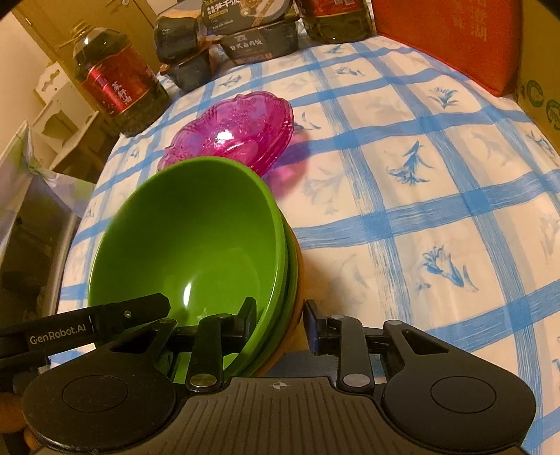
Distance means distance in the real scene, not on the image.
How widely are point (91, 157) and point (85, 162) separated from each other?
0.182ft

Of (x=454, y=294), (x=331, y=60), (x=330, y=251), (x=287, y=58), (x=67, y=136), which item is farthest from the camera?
(x=67, y=136)

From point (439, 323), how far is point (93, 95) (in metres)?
0.739

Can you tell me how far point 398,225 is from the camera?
0.730 ft

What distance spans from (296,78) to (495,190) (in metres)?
0.362

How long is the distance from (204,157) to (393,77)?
35.1 cm

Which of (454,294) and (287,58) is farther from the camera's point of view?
(287,58)

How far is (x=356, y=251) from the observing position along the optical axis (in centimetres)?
22.6

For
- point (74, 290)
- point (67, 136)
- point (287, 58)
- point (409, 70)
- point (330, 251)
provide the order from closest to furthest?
1. point (330, 251)
2. point (409, 70)
3. point (74, 290)
4. point (287, 58)
5. point (67, 136)

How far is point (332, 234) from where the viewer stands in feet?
0.792

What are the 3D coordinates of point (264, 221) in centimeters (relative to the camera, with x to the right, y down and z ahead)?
(-0.9, -1.2, 15.1)

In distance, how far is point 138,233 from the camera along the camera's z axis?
0.169m

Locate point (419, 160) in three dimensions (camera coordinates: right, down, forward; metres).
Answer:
(0.149, -0.088, 0.244)

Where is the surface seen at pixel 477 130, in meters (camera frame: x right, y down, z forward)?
(0.244, -0.138, 0.232)

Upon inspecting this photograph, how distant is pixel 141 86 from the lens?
1.507 feet

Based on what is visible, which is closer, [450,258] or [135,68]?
[450,258]

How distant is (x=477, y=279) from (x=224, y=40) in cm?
61.7

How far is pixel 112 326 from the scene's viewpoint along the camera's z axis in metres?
0.113

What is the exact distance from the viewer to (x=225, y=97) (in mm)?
442

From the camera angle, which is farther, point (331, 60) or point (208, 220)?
point (331, 60)

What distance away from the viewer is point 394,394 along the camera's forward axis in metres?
0.050

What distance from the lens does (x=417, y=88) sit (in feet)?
0.968

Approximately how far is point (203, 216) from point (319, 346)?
124 mm
